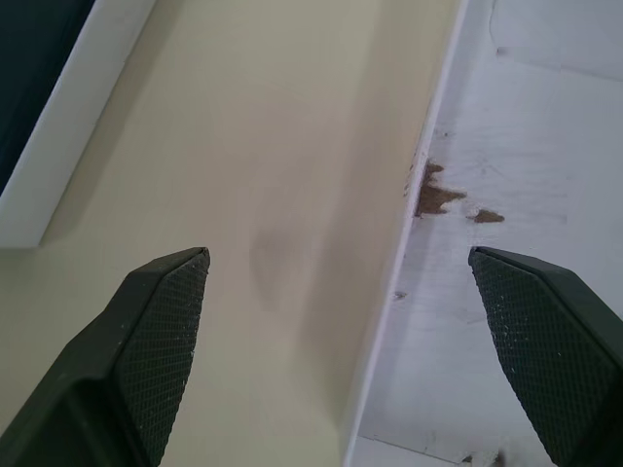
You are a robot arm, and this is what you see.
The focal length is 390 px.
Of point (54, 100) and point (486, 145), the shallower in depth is point (54, 100).
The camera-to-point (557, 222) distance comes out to 14.6cm.
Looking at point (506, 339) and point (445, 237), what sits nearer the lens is point (506, 339).
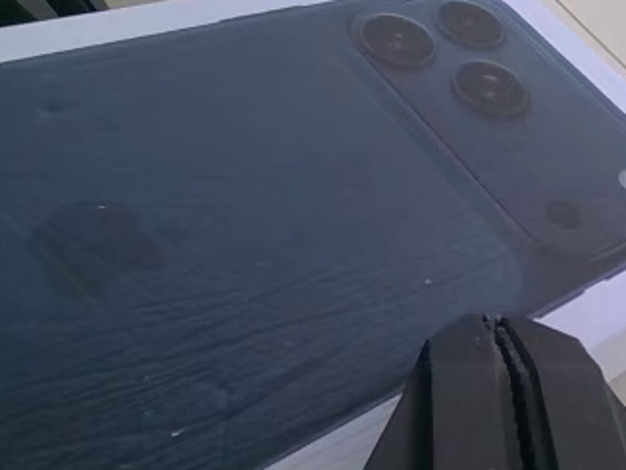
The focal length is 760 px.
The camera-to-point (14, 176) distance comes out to 11.3cm.
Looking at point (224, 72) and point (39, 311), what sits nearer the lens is point (39, 311).
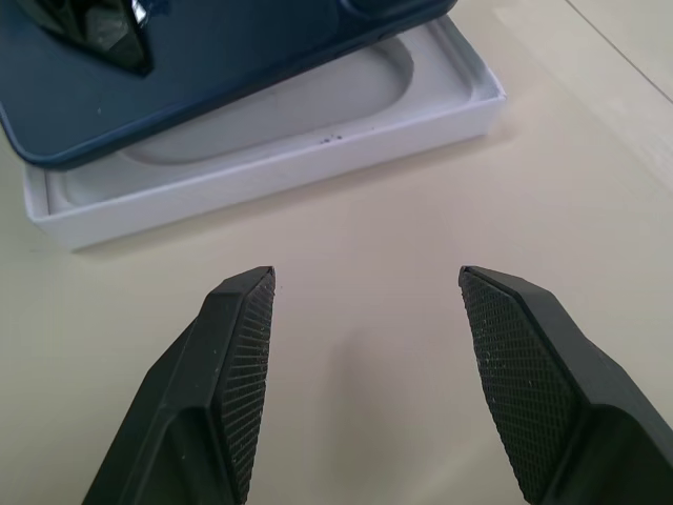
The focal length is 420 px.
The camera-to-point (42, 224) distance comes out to 14.8cm.
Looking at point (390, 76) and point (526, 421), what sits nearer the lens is point (526, 421).
